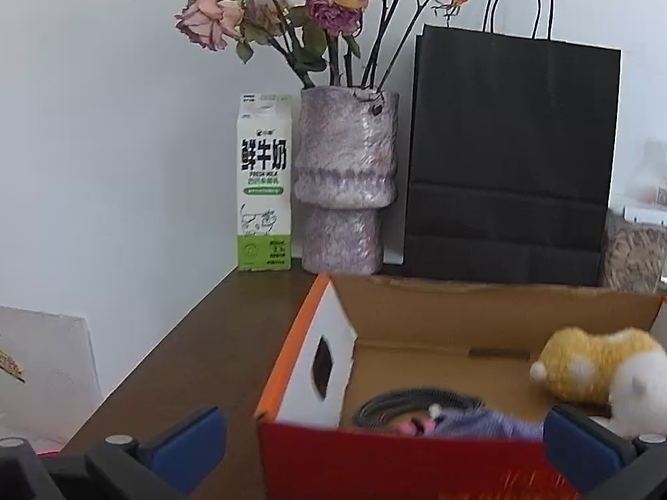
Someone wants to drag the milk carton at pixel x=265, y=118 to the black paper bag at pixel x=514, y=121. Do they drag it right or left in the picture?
Right

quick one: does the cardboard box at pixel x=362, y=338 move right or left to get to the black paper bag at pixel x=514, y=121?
Right

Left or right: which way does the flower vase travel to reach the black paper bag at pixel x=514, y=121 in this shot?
Right

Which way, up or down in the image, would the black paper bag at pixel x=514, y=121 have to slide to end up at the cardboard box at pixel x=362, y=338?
Down

